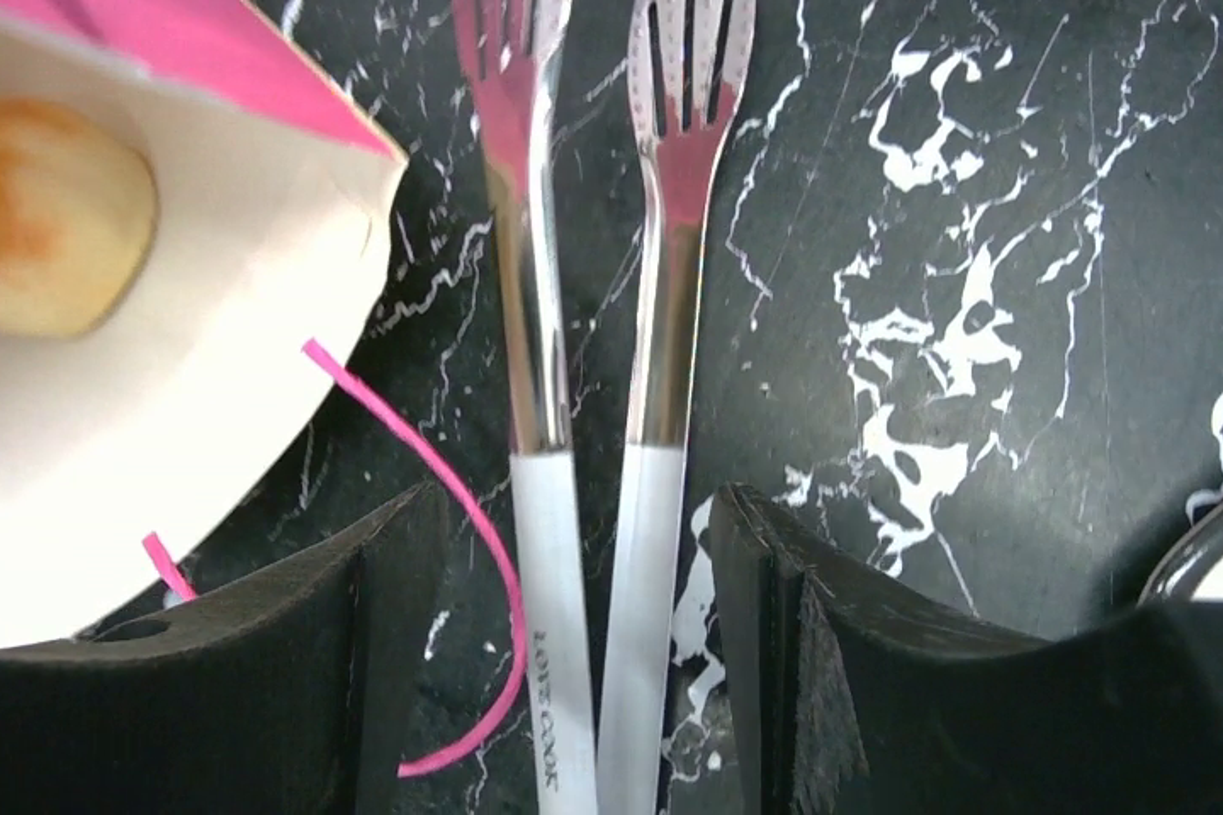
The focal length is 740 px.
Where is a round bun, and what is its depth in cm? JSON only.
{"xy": [29, 211], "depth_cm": 22.0}
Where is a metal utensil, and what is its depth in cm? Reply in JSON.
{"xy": [688, 50], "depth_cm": 21.9}
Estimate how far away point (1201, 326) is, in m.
0.176
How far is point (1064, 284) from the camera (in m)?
0.186
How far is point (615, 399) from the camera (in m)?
0.216
